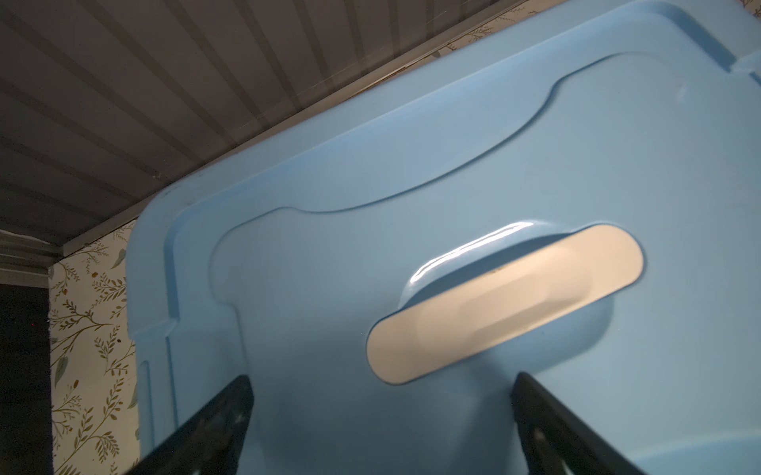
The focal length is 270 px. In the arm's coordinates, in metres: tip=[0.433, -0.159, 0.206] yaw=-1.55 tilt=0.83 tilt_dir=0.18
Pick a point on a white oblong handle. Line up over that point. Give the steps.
White oblong handle: at (513, 299)
Where the gripper would land: (384, 386)
Error right in the image: about 0.053 m
Error up in the image: about 0.030 m
Image right, in the arm's axes = (cos(yaw), sin(yaw)) = (cos(-1.55), sin(-1.55)) = (0.021, -1.000)
Image up, in the arm's axes = (-sin(yaw), cos(yaw)) = (1.000, 0.021)
Move = error right * image right + error up * image up = 0.053 * (0.021, -1.000) + 0.030 * (1.000, 0.021) = (0.031, -0.052) m
New position = tip + move = (0.433, -0.159) + (0.031, -0.052) = (0.464, -0.211) m
Length of the move = sqrt(0.031^2 + (-0.052)^2) = 0.061 m
Lined up already (within 0.02 m)? 0.061 >= 0.02, so no
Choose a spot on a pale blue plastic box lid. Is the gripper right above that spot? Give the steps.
Pale blue plastic box lid: at (587, 119)
Where the gripper would land: (384, 386)
Error right in the image: about 0.098 m
Error up in the image: about 0.106 m
Image right, in the arm's axes = (cos(yaw), sin(yaw)) = (cos(-1.55), sin(-1.55)) = (0.021, -1.000)
Image up, in the arm's axes = (-sin(yaw), cos(yaw)) = (1.000, 0.021)
Move = error right * image right + error up * image up = 0.098 * (0.021, -1.000) + 0.106 * (1.000, 0.021) = (0.108, -0.096) m
New position = tip + move = (0.433, -0.159) + (0.108, -0.096) = (0.541, -0.255) m
Length of the move = sqrt(0.108^2 + (-0.096)^2) = 0.144 m
Lined up (within 0.02 m)? 0.144 >= 0.02, so no
